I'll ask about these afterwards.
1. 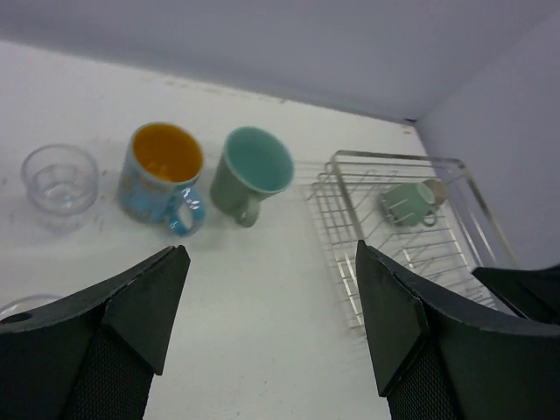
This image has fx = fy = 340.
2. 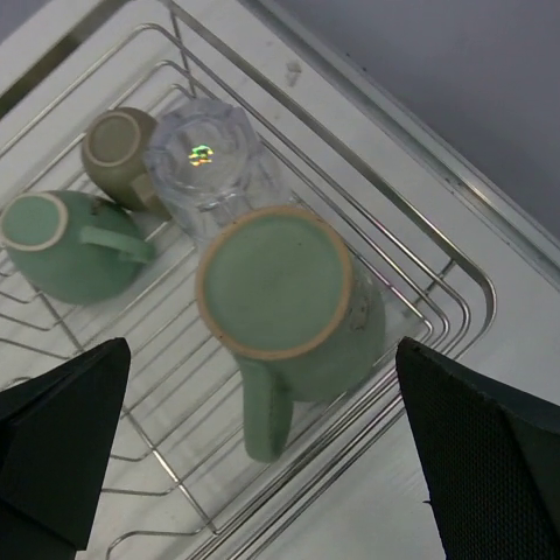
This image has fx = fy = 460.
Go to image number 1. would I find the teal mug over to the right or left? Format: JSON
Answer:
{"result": "right"}
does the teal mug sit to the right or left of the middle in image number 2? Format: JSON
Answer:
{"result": "left"}
